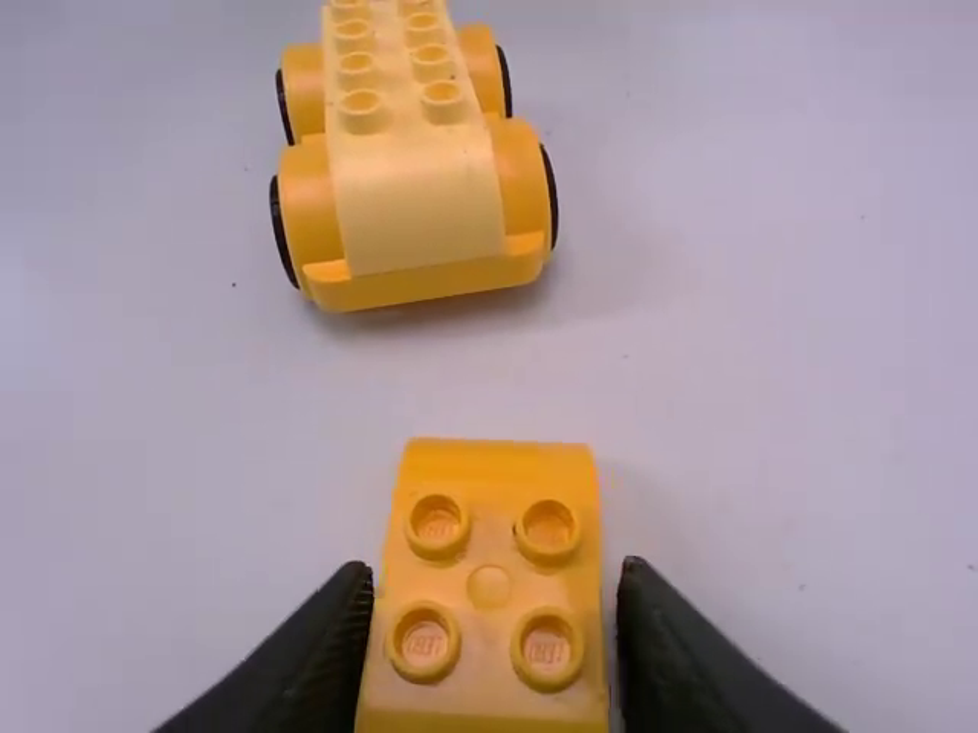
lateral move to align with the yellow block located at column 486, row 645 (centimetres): 0.1 left
